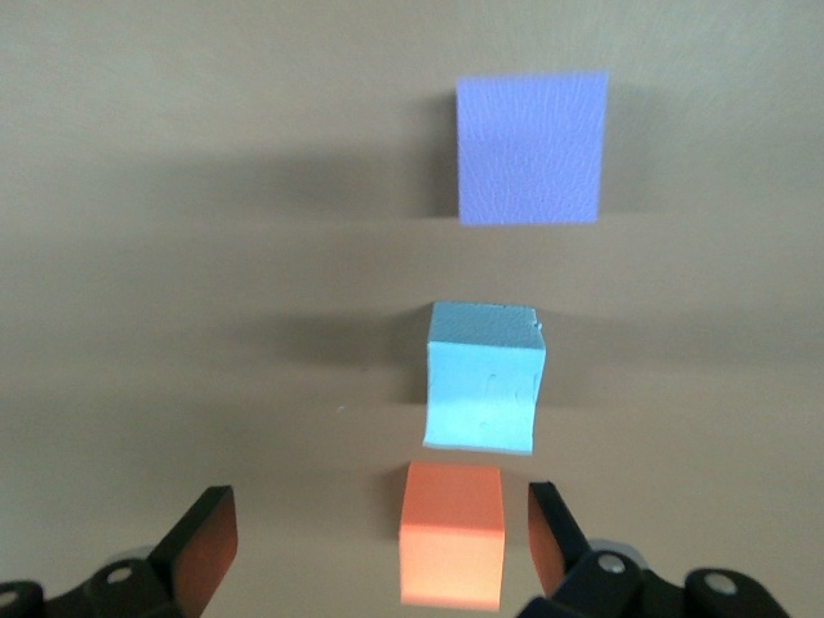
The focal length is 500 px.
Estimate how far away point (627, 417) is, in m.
0.318
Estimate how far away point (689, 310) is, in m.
0.287
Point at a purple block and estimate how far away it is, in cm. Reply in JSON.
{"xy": [531, 147], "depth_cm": 20.9}
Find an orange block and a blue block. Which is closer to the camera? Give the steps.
Orange block: pixel (449, 534), depth: about 29.8 cm
Blue block: pixel (482, 375), depth: about 24.3 cm
Depths: 24.3 < 29.8
Closer to the camera: blue block
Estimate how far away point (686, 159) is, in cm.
25.7
